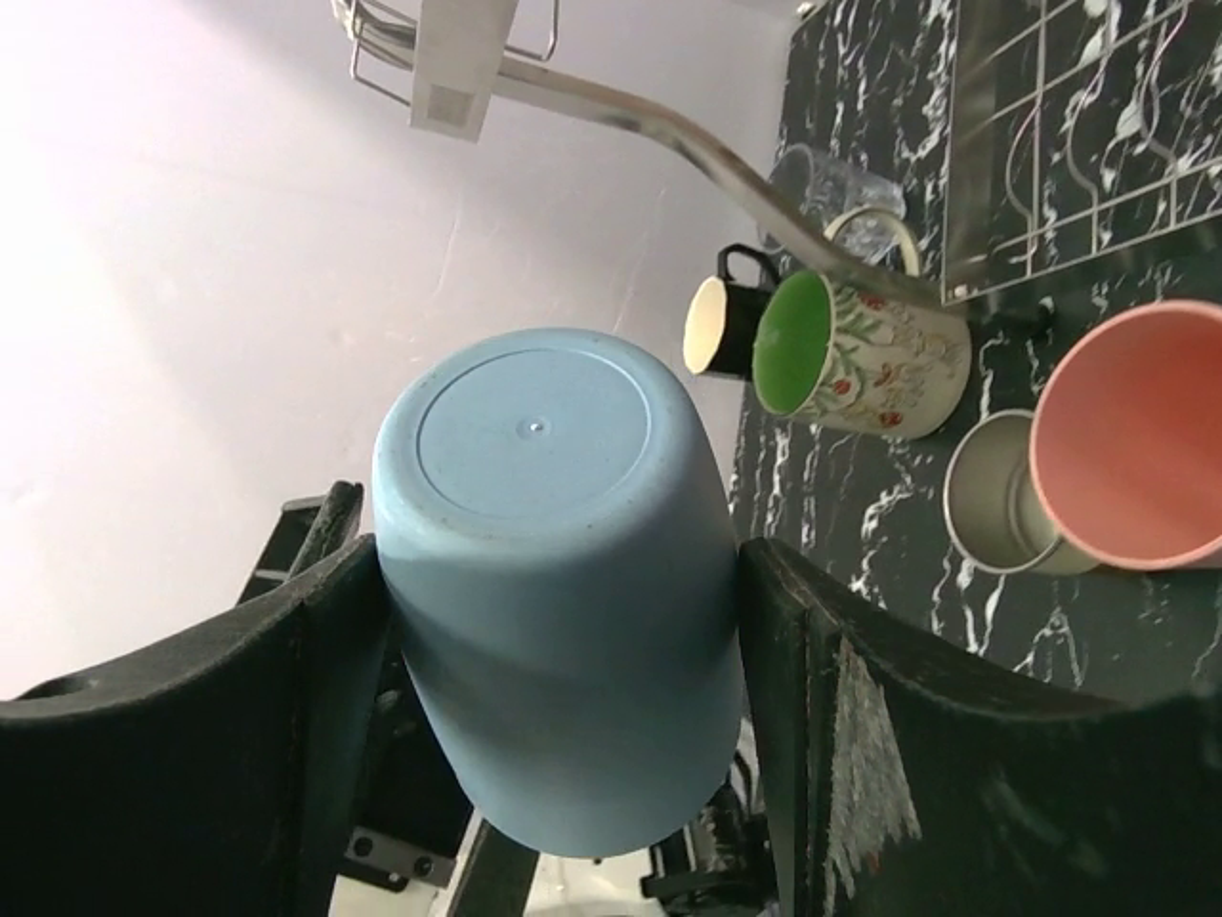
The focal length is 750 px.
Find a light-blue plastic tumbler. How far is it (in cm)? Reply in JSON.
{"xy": [554, 520], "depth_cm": 10.7}
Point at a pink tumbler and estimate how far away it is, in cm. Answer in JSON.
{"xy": [1127, 438], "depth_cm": 28.3}
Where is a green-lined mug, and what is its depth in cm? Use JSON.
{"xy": [846, 358], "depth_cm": 46.6}
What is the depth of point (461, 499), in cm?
11.0
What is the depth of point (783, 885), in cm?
10.9
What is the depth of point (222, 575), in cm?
72.8
